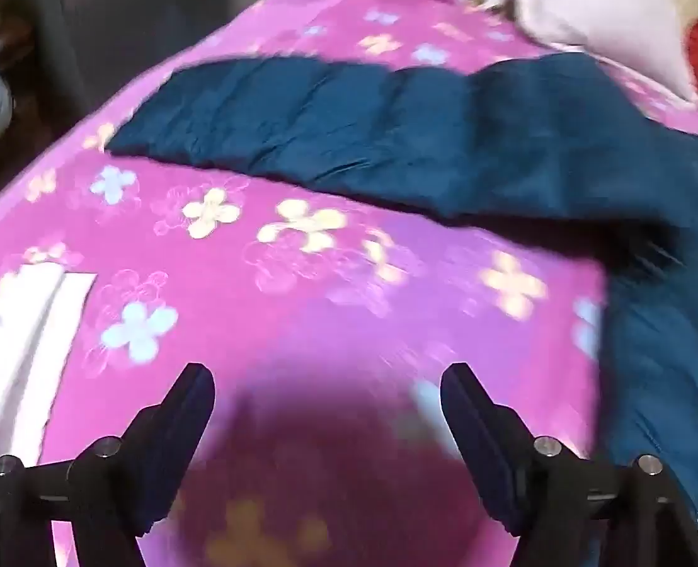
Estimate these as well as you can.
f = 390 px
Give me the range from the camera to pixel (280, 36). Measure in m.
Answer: 0.380
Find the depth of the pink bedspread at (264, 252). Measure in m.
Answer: 0.208
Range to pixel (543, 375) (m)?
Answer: 0.171
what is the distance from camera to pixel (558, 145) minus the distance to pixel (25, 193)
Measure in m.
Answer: -0.052
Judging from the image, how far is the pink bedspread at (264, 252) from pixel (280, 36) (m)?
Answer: 0.322
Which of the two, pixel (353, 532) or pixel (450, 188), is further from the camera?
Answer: pixel (450, 188)
